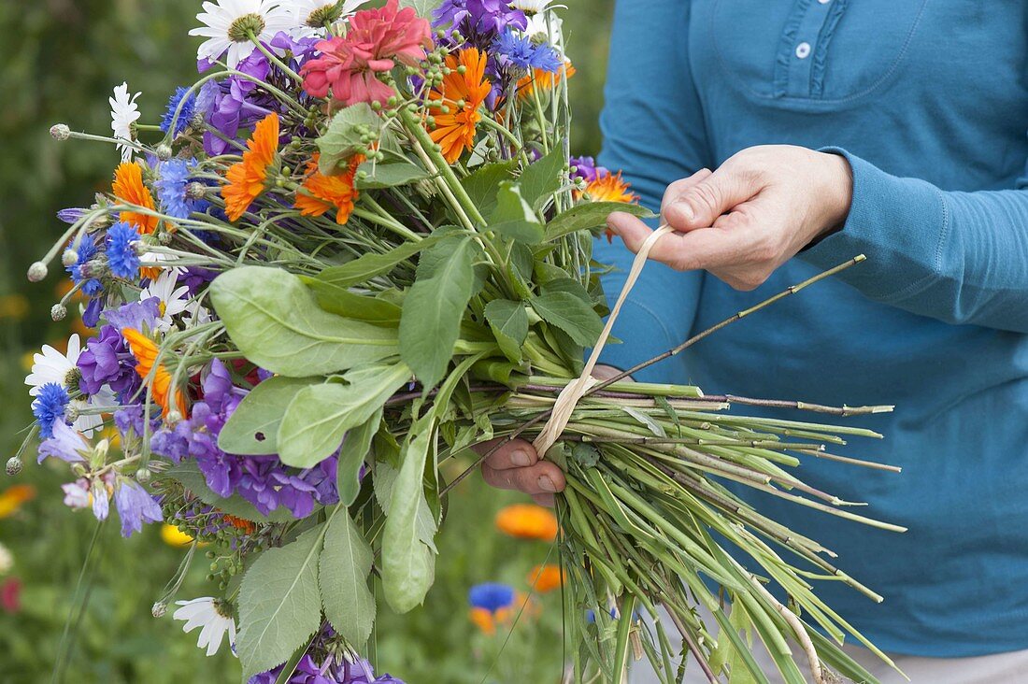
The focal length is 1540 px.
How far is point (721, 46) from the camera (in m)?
1.088
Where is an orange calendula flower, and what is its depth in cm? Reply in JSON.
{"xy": [460, 103], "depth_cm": 85.8}
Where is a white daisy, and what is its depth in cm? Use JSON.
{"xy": [123, 118], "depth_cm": 88.1}
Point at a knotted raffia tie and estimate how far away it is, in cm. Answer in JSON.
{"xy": [587, 377], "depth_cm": 89.2}
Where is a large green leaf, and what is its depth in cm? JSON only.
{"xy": [405, 529], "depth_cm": 80.6}
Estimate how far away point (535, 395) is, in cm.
91.6
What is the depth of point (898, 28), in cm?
100.4
